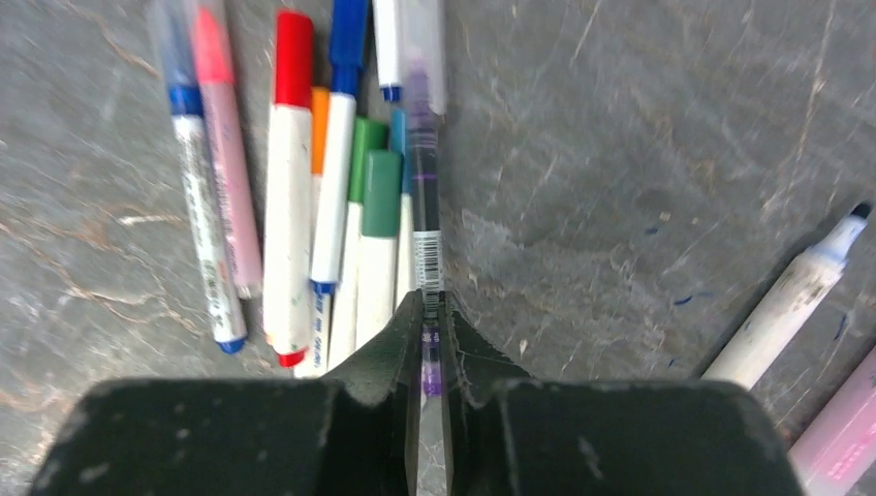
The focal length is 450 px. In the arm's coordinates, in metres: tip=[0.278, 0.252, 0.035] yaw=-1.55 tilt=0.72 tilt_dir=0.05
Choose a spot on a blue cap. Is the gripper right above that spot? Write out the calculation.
Blue cap: at (342, 66)
Where the gripper would land: (433, 279)
Error right in the picture ≈ -0.030 m
Error up in the picture ≈ 0.078 m
Picture right, in the arm's axes = (cos(yaw), sin(yaw)) = (cos(-1.55), sin(-1.55)) = (0.021, -1.000)
Picture up, in the arm's axes = (-sin(yaw), cos(yaw)) = (1.000, 0.021)
Move = error right × picture right + error up × picture up = -0.030 × (0.021, -1.000) + 0.078 × (1.000, 0.021) = (0.077, 0.032) m
New position = tip + move = (0.278, 0.252) + (0.077, 0.032) = (0.355, 0.284) m
Length of the move = √(0.077² + 0.032²) = 0.083 m
Lined up (within 0.02 m)? 0.083 ≥ 0.02, so no
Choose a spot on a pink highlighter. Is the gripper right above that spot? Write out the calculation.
Pink highlighter: at (211, 43)
Where the gripper would land: (433, 279)
Error right in the picture ≈ -0.078 m
Error up in the picture ≈ 0.087 m
Picture right, in the arm's axes = (cos(yaw), sin(yaw)) = (cos(-1.55), sin(-1.55)) = (0.021, -1.000)
Picture up, in the arm's axes = (-sin(yaw), cos(yaw)) = (1.000, 0.021)
Move = error right × picture right + error up × picture up = -0.078 × (0.021, -1.000) + 0.087 × (1.000, 0.021) = (0.085, 0.080) m
New position = tip + move = (0.278, 0.252) + (0.085, 0.080) = (0.363, 0.332) m
Length of the move = √(0.085² + 0.080²) = 0.117 m
Lined up (within 0.02 m)? 0.117 ≥ 0.02, so no
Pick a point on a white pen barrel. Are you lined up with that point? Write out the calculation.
White pen barrel: at (774, 322)
Where the gripper would land: (433, 279)
Error right in the picture ≈ 0.127 m
Error up in the picture ≈ -0.013 m
Picture right, in the arm's axes = (cos(yaw), sin(yaw)) = (cos(-1.55), sin(-1.55)) = (0.021, -1.000)
Picture up, in the arm's axes = (-sin(yaw), cos(yaw)) = (1.000, 0.021)
Move = error right × picture right + error up × picture up = 0.127 × (0.021, -1.000) + (-0.013) × (1.000, 0.021) = (-0.010, -0.127) m
New position = tip + move = (0.278, 0.252) + (-0.010, -0.127) = (0.268, 0.125) m
Length of the move = √((-0.010)² + (-0.127)²) = 0.127 m
Lined up (within 0.02 m)? 0.127 ≥ 0.02, so no
